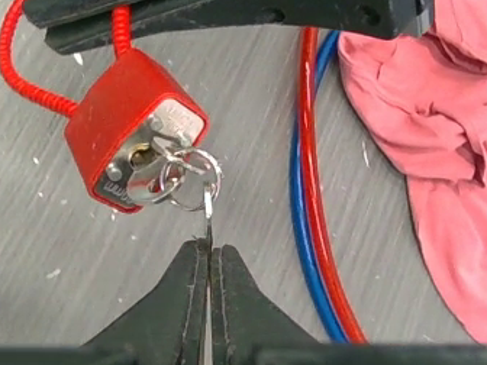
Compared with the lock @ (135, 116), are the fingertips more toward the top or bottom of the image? Bottom
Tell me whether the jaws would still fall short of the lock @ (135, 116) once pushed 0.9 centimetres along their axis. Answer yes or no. Yes
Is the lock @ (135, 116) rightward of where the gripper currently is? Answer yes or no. No
